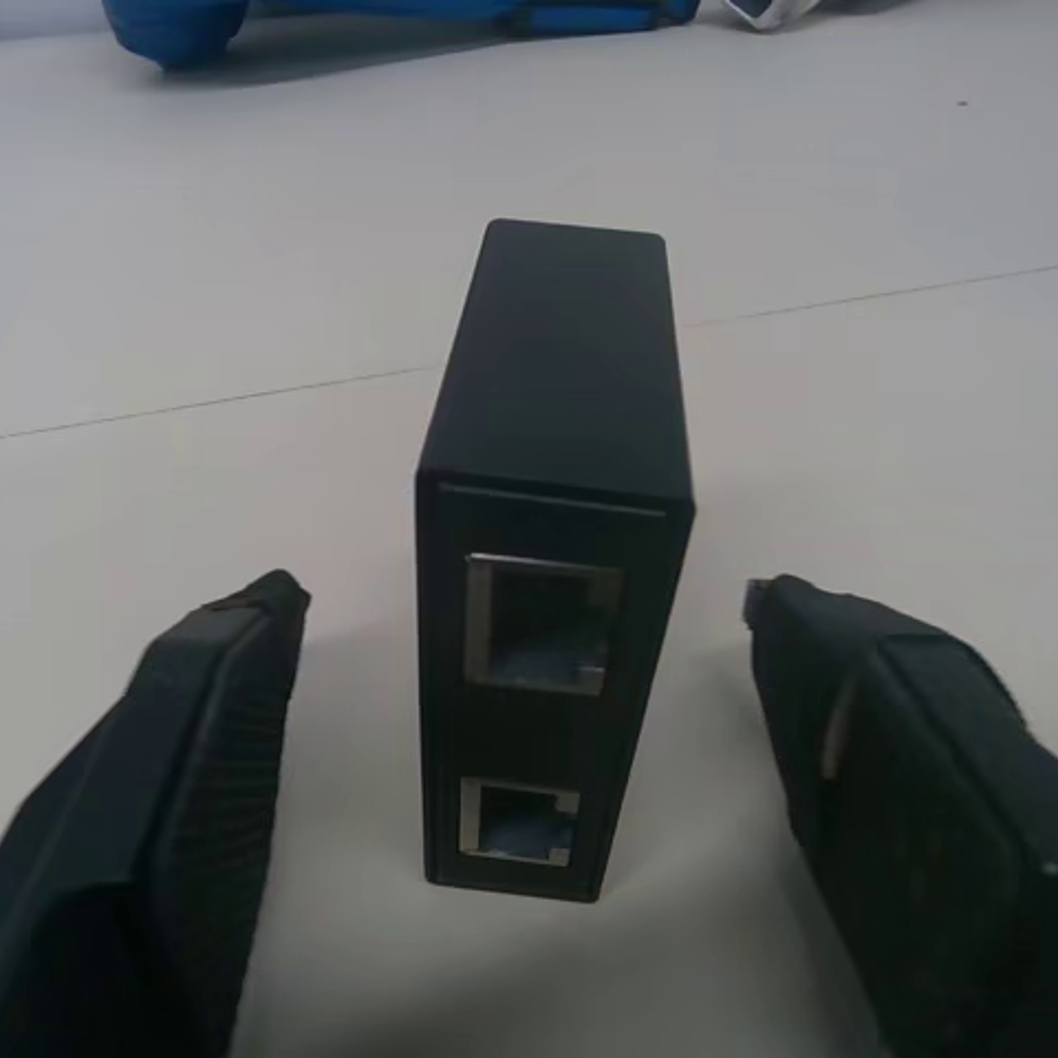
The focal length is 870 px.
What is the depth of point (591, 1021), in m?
0.081
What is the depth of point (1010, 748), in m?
0.061
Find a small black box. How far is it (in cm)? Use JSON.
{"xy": [554, 490], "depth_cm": 6.9}
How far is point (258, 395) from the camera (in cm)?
16.7
